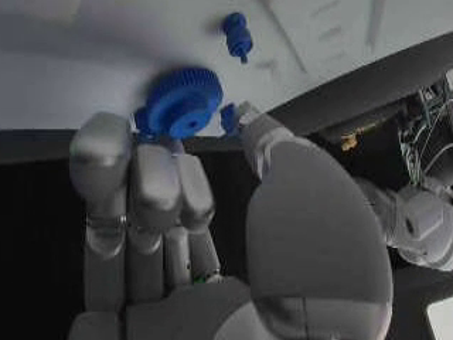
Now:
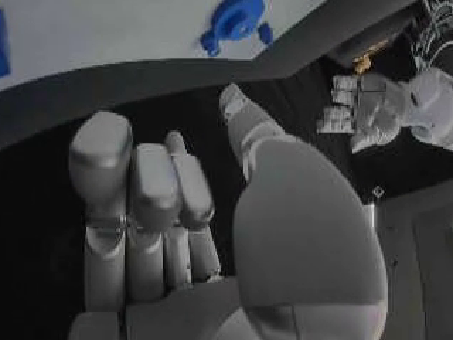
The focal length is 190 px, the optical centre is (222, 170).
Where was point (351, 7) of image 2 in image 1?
[344, 96]
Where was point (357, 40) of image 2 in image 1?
[345, 124]
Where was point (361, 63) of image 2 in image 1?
[348, 141]
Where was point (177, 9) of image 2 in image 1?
[83, 84]
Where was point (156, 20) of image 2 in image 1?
[58, 94]
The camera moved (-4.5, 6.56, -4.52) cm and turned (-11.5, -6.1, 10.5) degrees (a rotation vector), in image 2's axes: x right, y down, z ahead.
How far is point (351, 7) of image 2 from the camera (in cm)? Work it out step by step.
In image 1: (344, 96)
Lens distortion: too large to triangulate
Depth by eye ≈ 27.7 cm
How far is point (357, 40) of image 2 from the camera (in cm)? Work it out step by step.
In image 1: (345, 124)
Lens distortion: too large to triangulate
Depth by eye ≈ 100.5 cm
